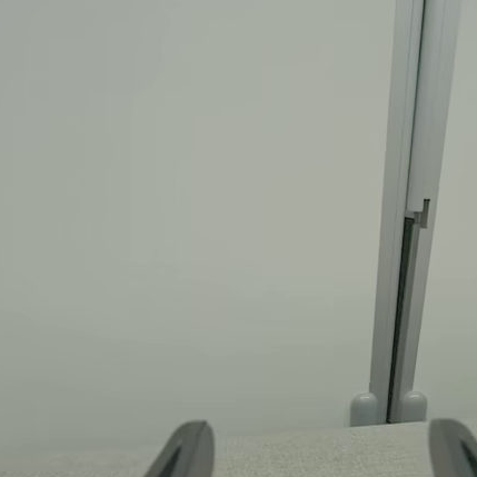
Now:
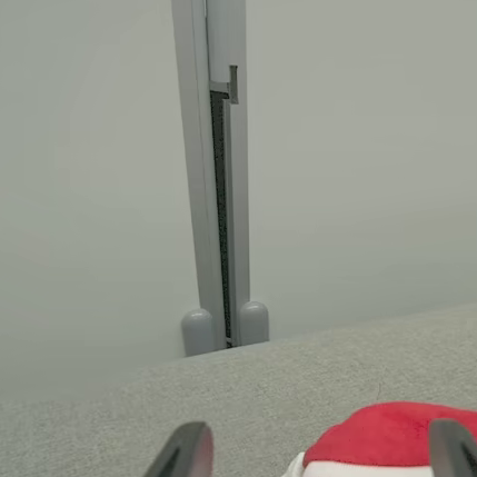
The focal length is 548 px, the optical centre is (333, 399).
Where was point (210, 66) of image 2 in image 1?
[408, 198]
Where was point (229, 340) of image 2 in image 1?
[389, 421]
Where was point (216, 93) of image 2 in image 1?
[408, 219]
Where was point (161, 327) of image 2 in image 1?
[333, 404]
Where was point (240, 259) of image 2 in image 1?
[410, 354]
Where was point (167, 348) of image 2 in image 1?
[336, 424]
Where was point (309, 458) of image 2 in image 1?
out of view
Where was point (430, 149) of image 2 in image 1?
out of view
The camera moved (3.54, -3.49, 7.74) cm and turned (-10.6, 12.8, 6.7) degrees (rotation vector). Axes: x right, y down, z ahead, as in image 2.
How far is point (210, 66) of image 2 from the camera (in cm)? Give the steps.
Match in image 1: (408, 198)
Lens distortion: too large to triangulate
Estimated depth ≈ 54.1 cm
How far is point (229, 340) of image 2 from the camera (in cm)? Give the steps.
Match in image 1: (389, 421)
Lens distortion: small
Without the rotation = (389, 421) rotated by (10.6, -12.8, -6.7) degrees = (262, 319)
Disparity in x = 262 - 229 = 33 px
Pixels from centre = 262 - 333 = -71 px
Depth = (focal length * move right - pixels from centre * move ahead) / disparity = (548 * 3.54 - (-71) * 7.74) / 33 = (1939.92 - (-549.54)) / 33 = 2489.46 / 33 = 75.4 cm
